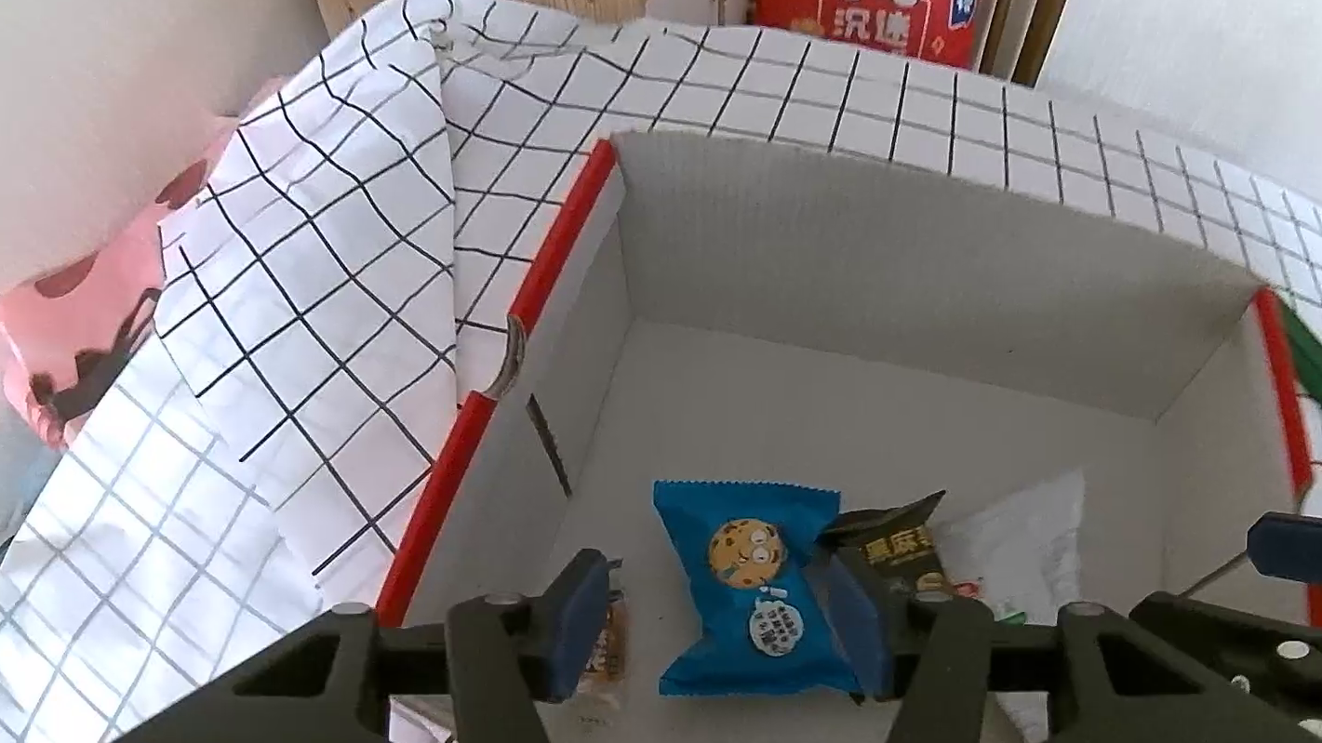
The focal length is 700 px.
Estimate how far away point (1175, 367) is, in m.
0.270
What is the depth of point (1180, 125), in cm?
97.4
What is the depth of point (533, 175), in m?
0.396
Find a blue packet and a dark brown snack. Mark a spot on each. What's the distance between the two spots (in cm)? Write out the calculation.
Blue packet: at (744, 540), depth ≈ 23.3 cm
Dark brown snack: at (894, 540), depth ≈ 24.0 cm
Difference across the image ≈ 5.4 cm
Depth difference = 24.0 - 23.3 = 0.7 cm
Straight-line distance = √(difference across the image² + depth difference²) = √(5.4² + 0.7²) = 5.4 cm
